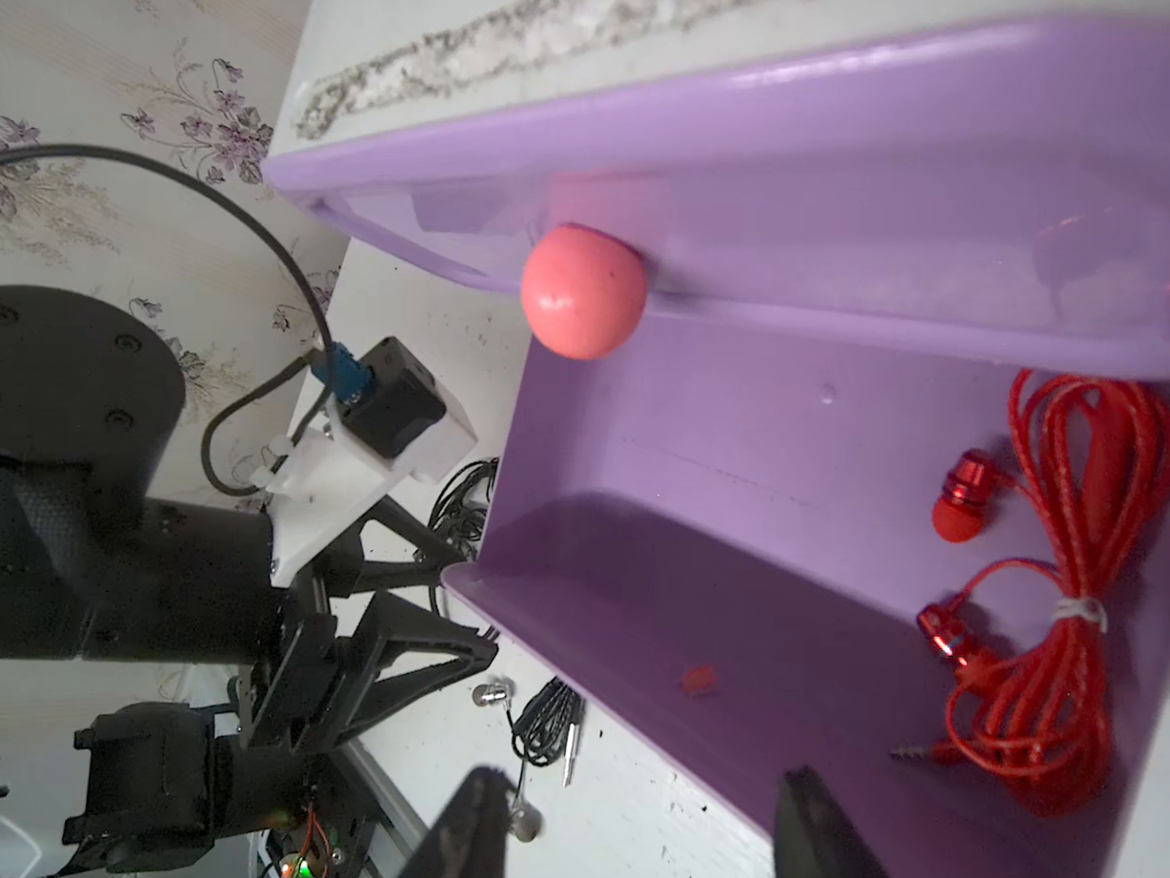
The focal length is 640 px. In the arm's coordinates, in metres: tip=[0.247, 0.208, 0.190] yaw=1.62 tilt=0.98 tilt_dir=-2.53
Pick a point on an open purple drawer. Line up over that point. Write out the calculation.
Open purple drawer: at (696, 462)
Going straight down, the gripper lands at: (884, 741)
Gap right in the picture ≈ -0.054 m
Gap up in the picture ≈ 0.083 m
Picture right, in the arm's axes = (cos(yaw), sin(yaw)) = (cos(1.62), sin(1.62)) = (-0.049, 0.999)
Picture up, in the arm's axes = (-sin(yaw), cos(yaw)) = (-0.999, -0.049)
Move = gap right × picture right + gap up × picture up = -0.054 × (-0.049, 0.999) + 0.083 × (-0.999, -0.049) = (-0.080, -0.058) m
Target = tip + move = (0.247, 0.208) + (-0.080, -0.058) = (0.167, 0.150) m
Distance to move = √((-0.080)² + (-0.058)²) = 0.099 m
Already lined up (within 0.02 m)? 0.099 ≥ 0.02, so no
